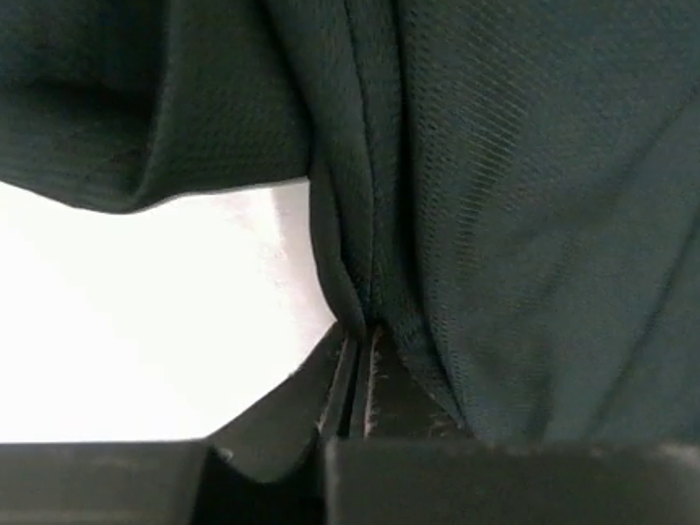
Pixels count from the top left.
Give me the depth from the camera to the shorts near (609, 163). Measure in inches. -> 5.2
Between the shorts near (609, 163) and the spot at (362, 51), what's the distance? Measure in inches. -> 2.4
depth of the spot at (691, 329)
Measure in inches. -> 7.0
